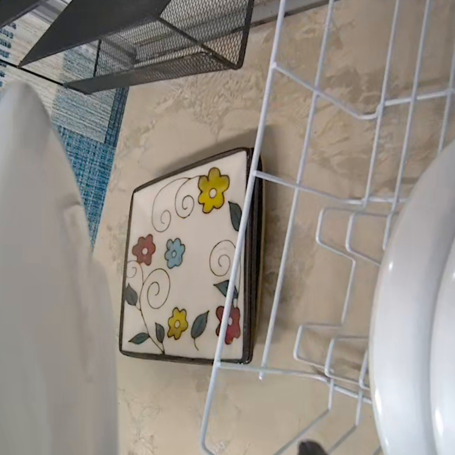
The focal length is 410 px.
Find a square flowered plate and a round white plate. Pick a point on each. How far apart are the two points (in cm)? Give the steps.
Square flowered plate: pixel (187, 219), depth ≈ 50.0 cm
Round white plate: pixel (413, 258), depth ≈ 16.4 cm
Gap across the image ≈ 9.7 cm
Depth gap = 50.0 − 16.4 = 33.6 cm
Total distance = √(gap across the image² + depth gap²) = √(9.7² + 33.6²) = 35.0 cm
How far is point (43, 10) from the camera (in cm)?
66.3
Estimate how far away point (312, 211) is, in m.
0.414
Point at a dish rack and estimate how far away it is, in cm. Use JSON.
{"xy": [325, 364], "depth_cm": 37.4}
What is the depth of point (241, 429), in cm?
43.0
